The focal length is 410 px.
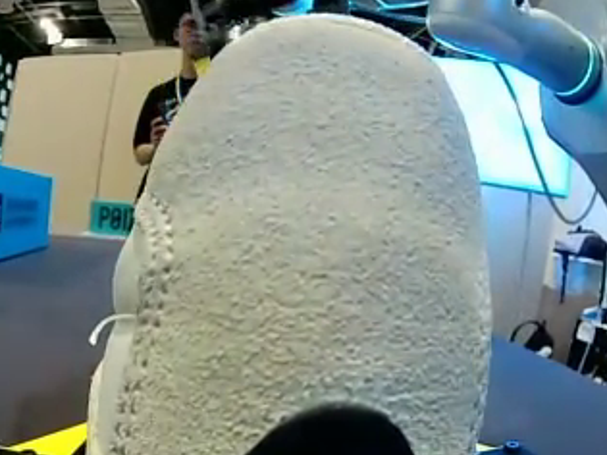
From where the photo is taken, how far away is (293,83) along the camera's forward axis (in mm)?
63

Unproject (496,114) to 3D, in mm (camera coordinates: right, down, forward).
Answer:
(1015, -604, 1915)

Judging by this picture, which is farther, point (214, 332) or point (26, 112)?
point (26, 112)

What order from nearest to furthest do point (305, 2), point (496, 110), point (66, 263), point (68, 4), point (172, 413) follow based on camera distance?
point (172, 413)
point (305, 2)
point (66, 263)
point (496, 110)
point (68, 4)

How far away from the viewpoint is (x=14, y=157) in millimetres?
2217

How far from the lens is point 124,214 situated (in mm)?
1721

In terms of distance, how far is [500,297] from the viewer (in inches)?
101.79

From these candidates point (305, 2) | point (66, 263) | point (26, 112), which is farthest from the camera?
point (26, 112)

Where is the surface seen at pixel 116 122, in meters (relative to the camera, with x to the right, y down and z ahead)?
(-1.151, -0.689, 2.318)

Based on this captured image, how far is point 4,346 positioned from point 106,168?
93.58 inches

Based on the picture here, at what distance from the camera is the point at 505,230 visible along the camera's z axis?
8.457ft

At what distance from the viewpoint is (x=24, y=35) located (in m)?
4.697

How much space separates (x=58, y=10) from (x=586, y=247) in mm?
6993

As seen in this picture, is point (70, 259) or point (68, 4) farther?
point (68, 4)

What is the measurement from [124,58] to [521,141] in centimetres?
240.8

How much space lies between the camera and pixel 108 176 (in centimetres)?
230.1

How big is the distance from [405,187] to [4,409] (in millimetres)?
187

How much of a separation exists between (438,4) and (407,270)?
0.539 metres

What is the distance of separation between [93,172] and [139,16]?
4.074 metres

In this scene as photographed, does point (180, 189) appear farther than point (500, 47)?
No

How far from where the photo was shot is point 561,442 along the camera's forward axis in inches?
6.93

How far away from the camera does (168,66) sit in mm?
2351

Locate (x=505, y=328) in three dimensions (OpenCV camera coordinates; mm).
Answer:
(1461, 673, 2591)
